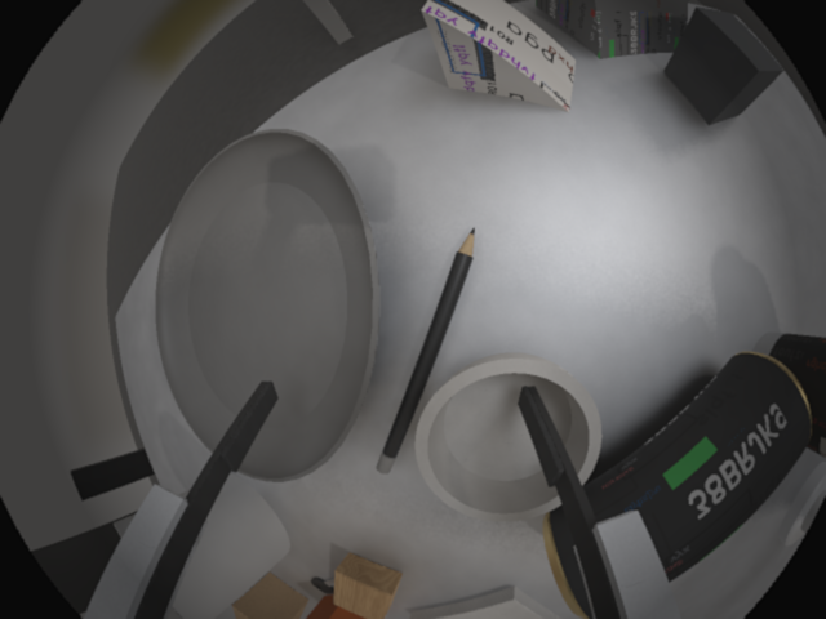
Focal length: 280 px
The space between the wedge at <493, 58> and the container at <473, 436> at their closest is 0.123m.
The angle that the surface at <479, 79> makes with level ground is 90°.
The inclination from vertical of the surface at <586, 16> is 0°.
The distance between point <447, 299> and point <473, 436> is 0.062m.
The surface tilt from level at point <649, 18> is 70°.
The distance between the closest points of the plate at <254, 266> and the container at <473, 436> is 0.024m.
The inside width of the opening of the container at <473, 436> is 0.060m.
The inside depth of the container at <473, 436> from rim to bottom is 0.023m.
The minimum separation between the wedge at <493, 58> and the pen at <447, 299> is 0.080m.
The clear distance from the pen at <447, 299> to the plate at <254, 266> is 0.020m.
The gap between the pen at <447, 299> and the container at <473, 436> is 0.008m.
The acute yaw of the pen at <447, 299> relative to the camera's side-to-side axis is 70°.
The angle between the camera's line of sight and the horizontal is 73°.
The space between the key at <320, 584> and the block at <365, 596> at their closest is 0.007m.
